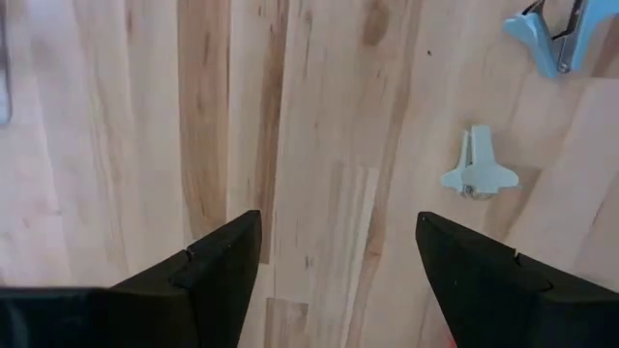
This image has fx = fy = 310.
What lateral offset separates the light blue staple remover from the gripper's fingertips? Roughly 153 mm to the right.
What vertical correction in the tool frame aligns the tool tip with the light blue staple remover? 63 mm up in the tool frame.
How far ahead of your fingertips is the light blue staple remover, counting only the way the gripper faces? I'd say 127 mm.
